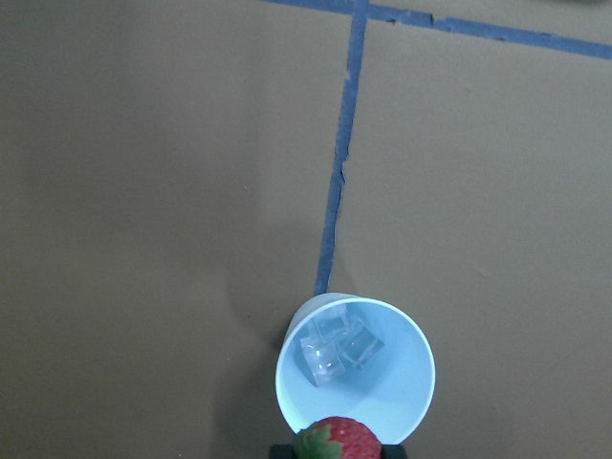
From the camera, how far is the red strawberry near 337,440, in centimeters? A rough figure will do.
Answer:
roughly 14 cm
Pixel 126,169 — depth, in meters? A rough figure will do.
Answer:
roughly 0.28 m
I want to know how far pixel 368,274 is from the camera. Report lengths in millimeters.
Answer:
roughly 296 mm
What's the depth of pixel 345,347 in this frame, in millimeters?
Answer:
roughly 286 mm
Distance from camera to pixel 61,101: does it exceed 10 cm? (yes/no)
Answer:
yes
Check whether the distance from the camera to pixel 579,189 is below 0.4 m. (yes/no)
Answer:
yes
